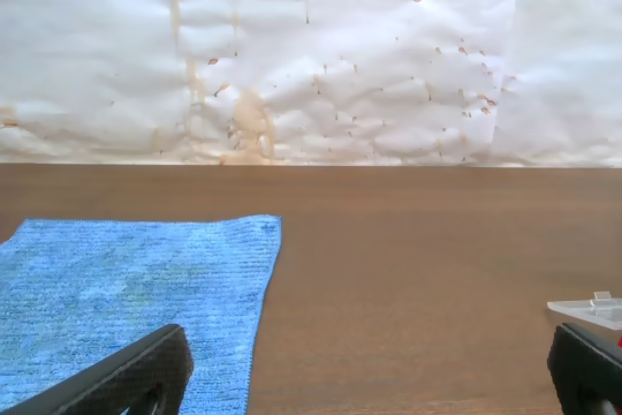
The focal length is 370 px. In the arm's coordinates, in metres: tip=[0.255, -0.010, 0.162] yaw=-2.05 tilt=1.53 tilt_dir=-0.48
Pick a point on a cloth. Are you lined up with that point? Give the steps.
Cloth: at (106, 278)
Going straight down, the gripper lands: below the image
Offset right in the image ≈ -0.251 m
Offset up in the image ≈ 0.196 m
Image right, in the arm's axes = (cos(yaw), sin(yaw)) = (cos(-2.05), sin(-2.05)) = (-0.461, -0.887)
Image up, in the arm's axes = (-sin(yaw), cos(yaw)) = (0.887, -0.461)
Move = offset right · image right + offset up · image up = -0.251 · (-0.461, -0.887) + 0.196 · (0.887, -0.461) = (0.290, 0.132) m
Target = tip + move = (0.255, -0.010) + (0.290, 0.132) = (0.545, 0.122) m
Length of the move = √(0.290² + 0.132²) = 0.319 m
Lined up (within 0.02 m)? 0.319 ≥ 0.02, so no
